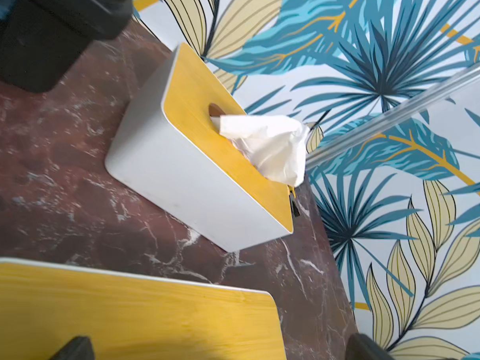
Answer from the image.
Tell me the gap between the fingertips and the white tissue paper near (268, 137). 21 cm
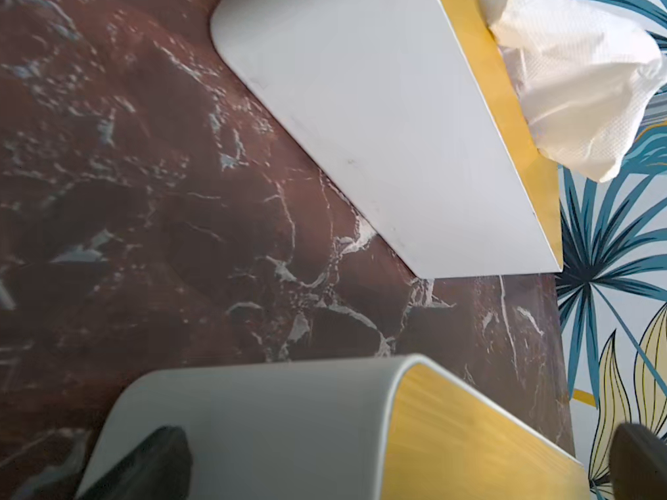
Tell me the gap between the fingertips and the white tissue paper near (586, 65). 17 cm
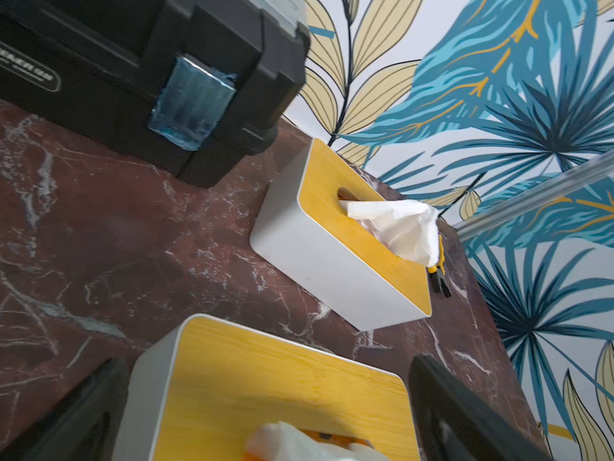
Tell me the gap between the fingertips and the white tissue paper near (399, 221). 27 cm
